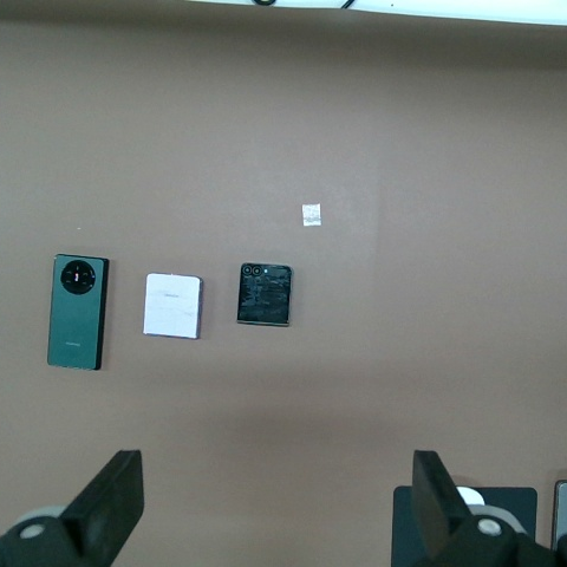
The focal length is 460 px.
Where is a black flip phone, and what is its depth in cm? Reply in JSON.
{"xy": [265, 282], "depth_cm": 63.7}
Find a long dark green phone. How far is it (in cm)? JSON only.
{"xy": [79, 284], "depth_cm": 63.0}
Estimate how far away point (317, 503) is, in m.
0.65
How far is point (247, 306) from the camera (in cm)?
63.9
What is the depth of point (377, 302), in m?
0.64
